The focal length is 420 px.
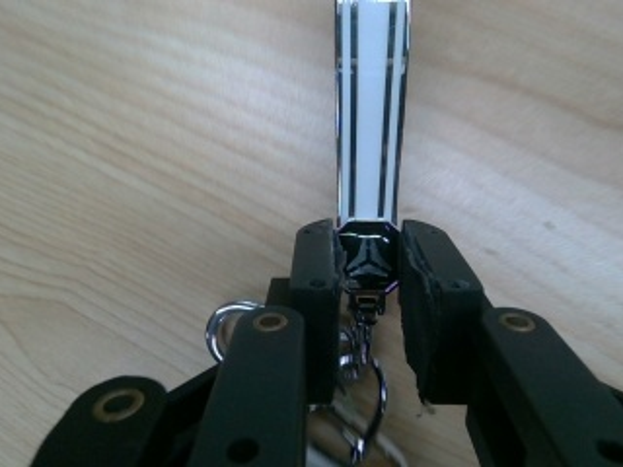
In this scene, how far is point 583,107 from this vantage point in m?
0.115

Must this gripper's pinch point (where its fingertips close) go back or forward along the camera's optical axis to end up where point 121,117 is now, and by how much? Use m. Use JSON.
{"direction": "forward", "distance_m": 0.022}

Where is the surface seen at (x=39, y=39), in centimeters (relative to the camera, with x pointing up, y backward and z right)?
(6.2, -14.0, -8.7)

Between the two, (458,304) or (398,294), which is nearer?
(458,304)

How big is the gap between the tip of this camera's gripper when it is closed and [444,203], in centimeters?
2.9

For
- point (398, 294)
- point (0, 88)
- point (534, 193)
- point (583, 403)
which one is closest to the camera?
point (583, 403)

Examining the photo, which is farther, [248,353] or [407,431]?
[407,431]

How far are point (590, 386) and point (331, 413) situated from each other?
3.05 inches

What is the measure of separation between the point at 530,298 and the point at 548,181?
3.3 cm

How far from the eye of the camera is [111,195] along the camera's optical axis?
133 mm

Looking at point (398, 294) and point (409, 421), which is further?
point (409, 421)

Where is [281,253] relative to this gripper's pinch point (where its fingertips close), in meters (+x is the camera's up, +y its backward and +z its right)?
(0.000, -0.013, -0.024)

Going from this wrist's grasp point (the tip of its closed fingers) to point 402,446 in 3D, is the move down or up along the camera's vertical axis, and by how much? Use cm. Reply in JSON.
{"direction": "down", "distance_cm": 5.3}

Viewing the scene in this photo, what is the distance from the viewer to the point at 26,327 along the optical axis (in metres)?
0.134

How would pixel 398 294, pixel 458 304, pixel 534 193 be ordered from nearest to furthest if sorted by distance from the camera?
1. pixel 458 304
2. pixel 398 294
3. pixel 534 193

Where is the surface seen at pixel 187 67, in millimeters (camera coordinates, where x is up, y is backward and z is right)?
(51, -132, -38)

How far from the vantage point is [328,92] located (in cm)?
12.6

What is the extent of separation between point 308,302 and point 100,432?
3.6 cm

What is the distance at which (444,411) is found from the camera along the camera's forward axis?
115 millimetres

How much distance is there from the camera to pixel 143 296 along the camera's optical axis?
12.9cm

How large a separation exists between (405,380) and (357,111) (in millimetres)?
74

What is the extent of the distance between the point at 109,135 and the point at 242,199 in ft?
0.155

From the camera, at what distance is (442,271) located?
77mm

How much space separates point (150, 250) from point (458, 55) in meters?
0.108

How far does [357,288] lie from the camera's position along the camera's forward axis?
9.5 centimetres

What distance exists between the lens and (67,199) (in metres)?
0.135

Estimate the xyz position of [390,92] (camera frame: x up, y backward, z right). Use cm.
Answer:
(2.9, -8.7, 1.6)
